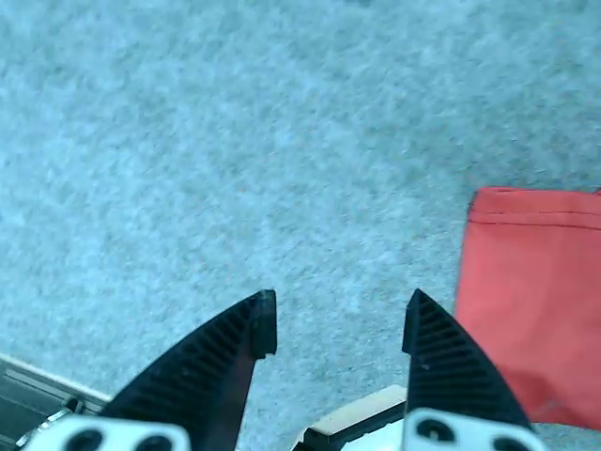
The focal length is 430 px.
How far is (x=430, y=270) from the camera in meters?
0.231

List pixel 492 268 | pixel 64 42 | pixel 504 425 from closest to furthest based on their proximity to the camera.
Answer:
pixel 504 425 → pixel 64 42 → pixel 492 268

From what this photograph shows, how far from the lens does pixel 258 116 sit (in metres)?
0.206

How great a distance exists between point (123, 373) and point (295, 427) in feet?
0.369

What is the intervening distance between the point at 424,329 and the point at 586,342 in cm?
16.9

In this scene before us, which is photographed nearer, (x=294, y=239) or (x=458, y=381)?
(x=458, y=381)

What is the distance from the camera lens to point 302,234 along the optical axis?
227 mm

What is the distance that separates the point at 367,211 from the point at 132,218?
0.405ft

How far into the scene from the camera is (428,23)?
18.9cm

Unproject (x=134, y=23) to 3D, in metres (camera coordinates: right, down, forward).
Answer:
(-0.070, -0.089, 0.194)

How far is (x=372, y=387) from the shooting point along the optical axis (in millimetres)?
260

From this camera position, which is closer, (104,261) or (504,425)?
(504,425)

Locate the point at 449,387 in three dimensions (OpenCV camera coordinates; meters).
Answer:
(0.032, 0.034, 0.087)

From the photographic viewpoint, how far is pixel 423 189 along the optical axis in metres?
0.215

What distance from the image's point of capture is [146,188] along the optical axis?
221 mm

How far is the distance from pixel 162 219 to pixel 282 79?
95mm

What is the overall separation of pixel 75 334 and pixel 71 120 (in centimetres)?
12.6

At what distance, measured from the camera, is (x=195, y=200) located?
0.729ft

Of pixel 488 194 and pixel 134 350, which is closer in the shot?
pixel 488 194

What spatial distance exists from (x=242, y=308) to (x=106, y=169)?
137 millimetres

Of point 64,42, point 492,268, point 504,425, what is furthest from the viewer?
point 492,268

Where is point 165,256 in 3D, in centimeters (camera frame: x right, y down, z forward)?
(-6.8, 2.0, 23.4)

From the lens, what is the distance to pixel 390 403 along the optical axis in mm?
260
